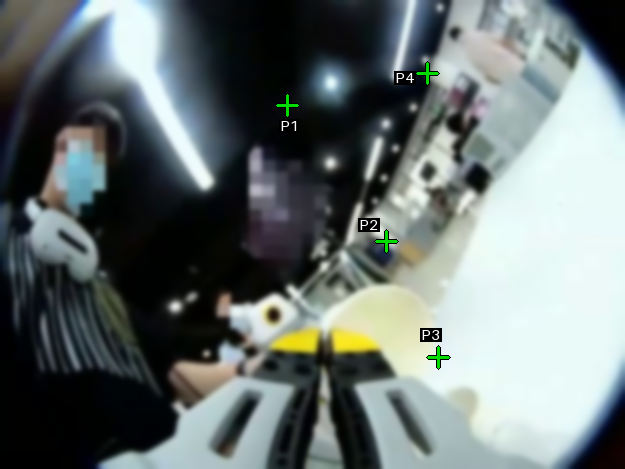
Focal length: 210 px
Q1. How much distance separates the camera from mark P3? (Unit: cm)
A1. 38 cm

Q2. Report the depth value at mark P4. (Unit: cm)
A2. 329 cm

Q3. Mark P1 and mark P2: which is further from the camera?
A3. mark P2

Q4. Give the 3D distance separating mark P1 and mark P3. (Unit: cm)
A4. 275 cm

